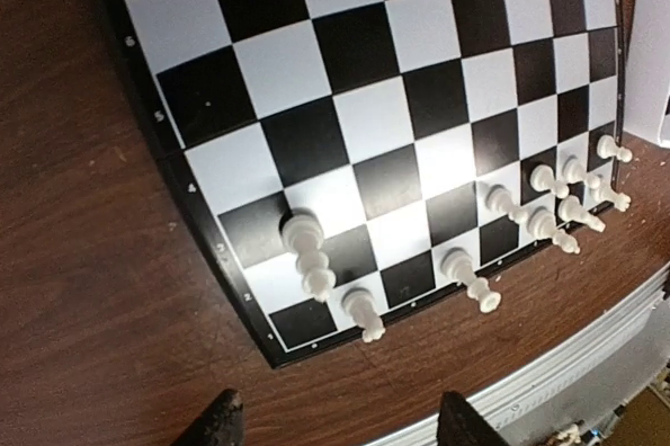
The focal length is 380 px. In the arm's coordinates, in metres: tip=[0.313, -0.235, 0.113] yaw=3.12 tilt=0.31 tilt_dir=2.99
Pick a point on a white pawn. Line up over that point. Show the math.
White pawn: pixel (456, 267)
Going straight down, the gripper lands at: (284, 252)
Gap right in the picture ≈ 0.095 m
Gap up in the picture ≈ -0.029 m
Picture right, in the arm's axes = (cos(yaw), sin(yaw)) = (cos(3.12), sin(3.12)) = (-1.000, 0.022)
Picture up, in the arm's axes = (-sin(yaw), cos(yaw)) = (-0.022, -1.000)
Move = gap right * picture right + gap up * picture up = 0.095 * (-1.000, 0.022) + (-0.029) * (-0.022, -1.000) = (-0.094, 0.031) m
New position = tip + move = (0.313, -0.235) + (-0.094, 0.031) = (0.219, -0.204) m
Distance to move = sqrt((-0.094)^2 + 0.031^2) = 0.099 m
Lined up already (within 0.02 m)? 0.099 >= 0.02, so no
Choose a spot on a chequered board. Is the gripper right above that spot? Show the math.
Chequered board: pixel (364, 79)
Going straight down, the gripper lands at: (284, 252)
Gap right in the picture ≈ 0.039 m
Gap up in the picture ≈ 0.072 m
Picture right, in the arm's axes = (cos(yaw), sin(yaw)) = (cos(3.12), sin(3.12)) = (-1.000, 0.022)
Picture up, in the arm's axes = (-sin(yaw), cos(yaw)) = (-0.022, -1.000)
Move = gap right * picture right + gap up * picture up = 0.039 * (-1.000, 0.022) + 0.072 * (-0.022, -1.000) = (-0.041, -0.071) m
New position = tip + move = (0.313, -0.235) + (-0.041, -0.071) = (0.272, -0.306) m
Distance to move = sqrt((-0.041)^2 + (-0.071)^2) = 0.082 m
Lined up (within 0.02 m)? 0.082 >= 0.02, so no
